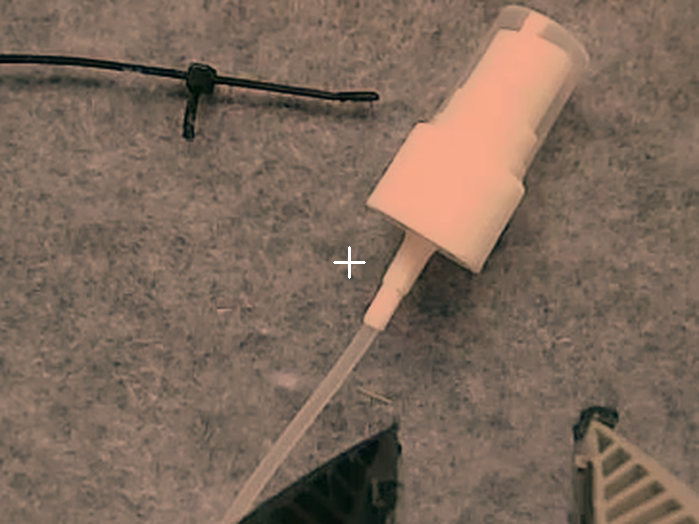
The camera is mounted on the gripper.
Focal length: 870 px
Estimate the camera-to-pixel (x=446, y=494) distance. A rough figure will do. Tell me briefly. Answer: From the lens, pixel (x=446, y=494) is about 6 in away.
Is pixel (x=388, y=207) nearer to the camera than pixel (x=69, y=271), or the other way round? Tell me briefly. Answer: Looking at pixel (x=69, y=271) and pixel (x=388, y=207), the camera sits closer to pixel (x=388, y=207).
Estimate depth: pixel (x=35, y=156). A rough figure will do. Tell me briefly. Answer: The distance between the lens and pixel (x=35, y=156) is 7 in.
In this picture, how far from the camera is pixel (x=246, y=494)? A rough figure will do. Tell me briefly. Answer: The distance from the camera to pixel (x=246, y=494) is 7 in.
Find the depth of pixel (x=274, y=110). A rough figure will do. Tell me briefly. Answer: The camera sees pixel (x=274, y=110) at a depth of 7 in.
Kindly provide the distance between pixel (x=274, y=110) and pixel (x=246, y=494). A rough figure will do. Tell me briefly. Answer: Pixel (x=274, y=110) and pixel (x=246, y=494) are 3 in apart.
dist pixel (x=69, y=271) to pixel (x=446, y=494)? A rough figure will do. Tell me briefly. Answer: The segment joining pixel (x=69, y=271) and pixel (x=446, y=494) has a length of 3 in.
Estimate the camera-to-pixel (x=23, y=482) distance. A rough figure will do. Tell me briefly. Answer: The camera is separated from pixel (x=23, y=482) by 7 in.
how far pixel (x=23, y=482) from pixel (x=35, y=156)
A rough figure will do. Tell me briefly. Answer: Measured point to point, pixel (x=23, y=482) and pixel (x=35, y=156) are 3 in apart.
